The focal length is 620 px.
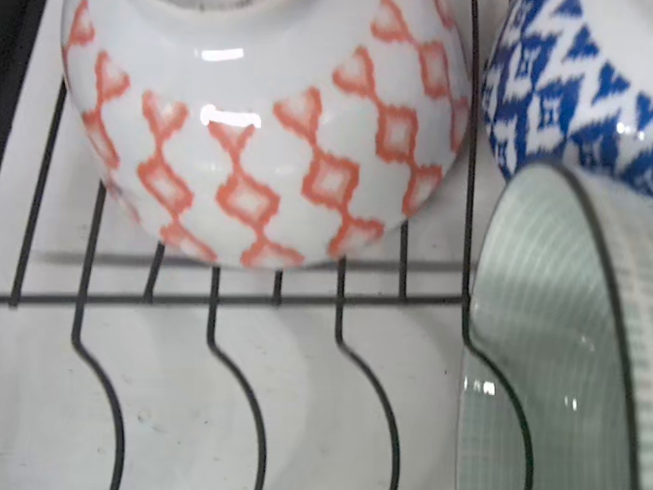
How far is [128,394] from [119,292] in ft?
0.101

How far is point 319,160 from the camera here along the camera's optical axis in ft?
0.536

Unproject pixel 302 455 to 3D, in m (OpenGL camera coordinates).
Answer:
(-0.005, -0.059, -0.192)

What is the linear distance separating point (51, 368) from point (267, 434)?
2.70 inches

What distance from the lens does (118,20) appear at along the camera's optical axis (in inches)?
6.53

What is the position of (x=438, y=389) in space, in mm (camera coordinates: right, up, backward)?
(36, -42, -191)

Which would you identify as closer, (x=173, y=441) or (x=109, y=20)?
(x=109, y=20)

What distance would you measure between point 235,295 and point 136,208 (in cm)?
4.2

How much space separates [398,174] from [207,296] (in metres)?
0.076

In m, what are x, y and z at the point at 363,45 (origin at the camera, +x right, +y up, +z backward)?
(0.011, 0.046, -0.161)

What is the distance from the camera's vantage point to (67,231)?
9.08 inches

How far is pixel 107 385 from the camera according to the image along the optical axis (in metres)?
0.210

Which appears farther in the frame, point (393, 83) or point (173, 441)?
point (173, 441)

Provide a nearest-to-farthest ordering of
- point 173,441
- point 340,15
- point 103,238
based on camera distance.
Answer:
point 340,15
point 173,441
point 103,238

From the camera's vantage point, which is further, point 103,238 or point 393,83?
point 103,238

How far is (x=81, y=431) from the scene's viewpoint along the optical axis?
207 millimetres

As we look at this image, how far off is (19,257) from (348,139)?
12.3 centimetres

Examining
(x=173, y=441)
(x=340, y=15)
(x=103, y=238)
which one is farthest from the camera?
(x=103, y=238)

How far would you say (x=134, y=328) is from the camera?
21.5 cm

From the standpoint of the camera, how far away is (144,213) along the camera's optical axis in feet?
0.598

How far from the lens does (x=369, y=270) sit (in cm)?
20.7

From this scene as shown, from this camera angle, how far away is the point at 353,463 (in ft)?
0.620

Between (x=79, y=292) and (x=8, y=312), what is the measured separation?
2.1cm
